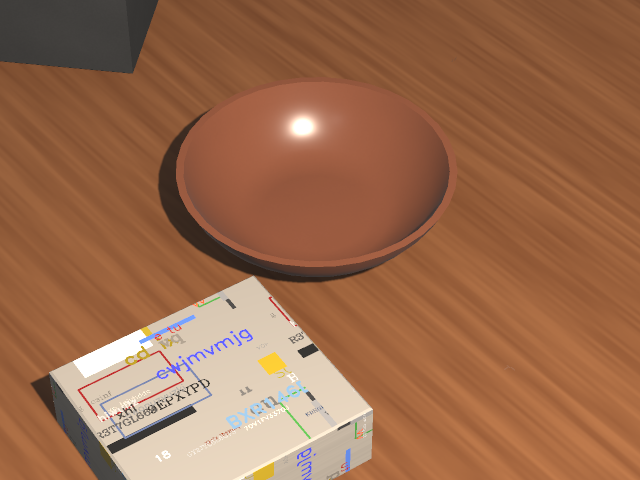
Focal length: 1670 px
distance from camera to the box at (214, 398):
22 in
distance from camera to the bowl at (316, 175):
27 in
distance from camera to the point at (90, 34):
29 in
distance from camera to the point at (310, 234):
26 in
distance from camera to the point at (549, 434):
23 in
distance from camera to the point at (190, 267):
26 in
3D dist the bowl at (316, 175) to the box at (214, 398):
6 in
